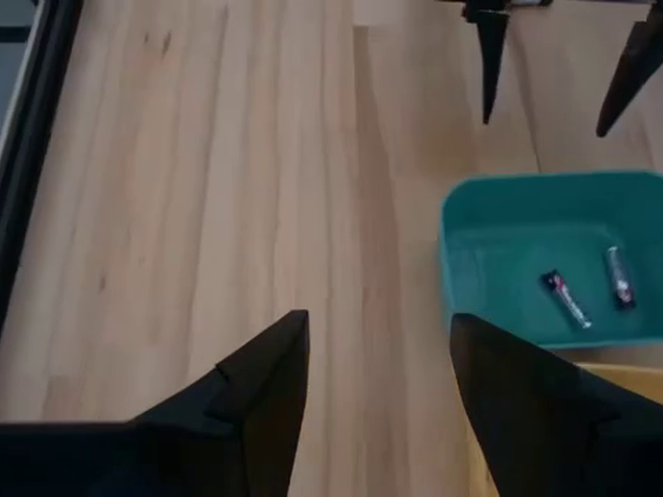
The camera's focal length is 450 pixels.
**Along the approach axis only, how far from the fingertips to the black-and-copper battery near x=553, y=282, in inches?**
Approximately 7.2 in.

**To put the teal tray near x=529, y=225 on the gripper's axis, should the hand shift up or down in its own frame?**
Down.

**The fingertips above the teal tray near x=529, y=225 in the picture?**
No.

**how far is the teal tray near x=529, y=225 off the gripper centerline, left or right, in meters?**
Right: 0.127 m.

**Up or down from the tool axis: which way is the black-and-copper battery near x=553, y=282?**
Down.

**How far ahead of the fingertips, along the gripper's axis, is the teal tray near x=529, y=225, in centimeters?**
Approximately 21.3 cm.

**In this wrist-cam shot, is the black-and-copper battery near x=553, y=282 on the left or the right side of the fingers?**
Right.

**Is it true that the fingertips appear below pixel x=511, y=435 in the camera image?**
No.

